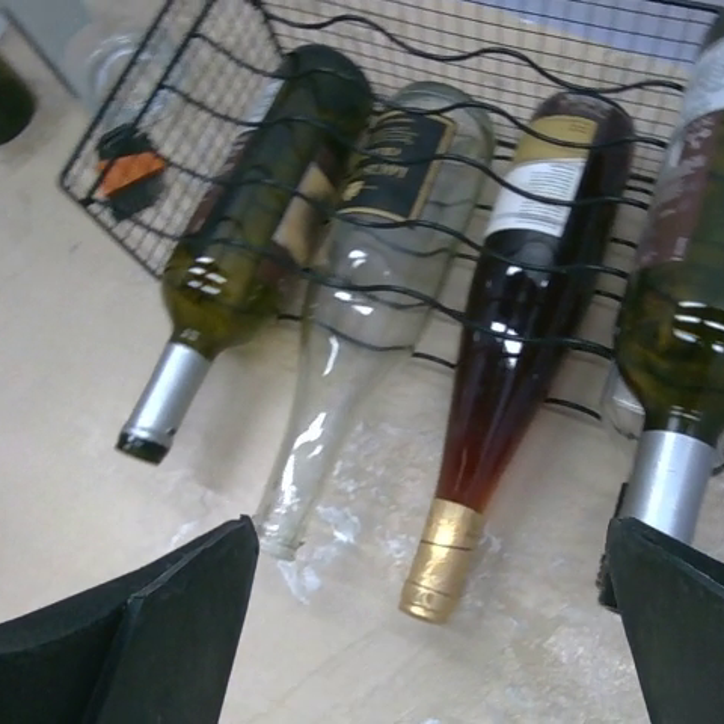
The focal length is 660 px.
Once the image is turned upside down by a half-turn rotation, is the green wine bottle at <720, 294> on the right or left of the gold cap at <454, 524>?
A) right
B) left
B
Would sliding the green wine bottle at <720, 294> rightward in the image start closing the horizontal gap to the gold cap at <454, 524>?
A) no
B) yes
A
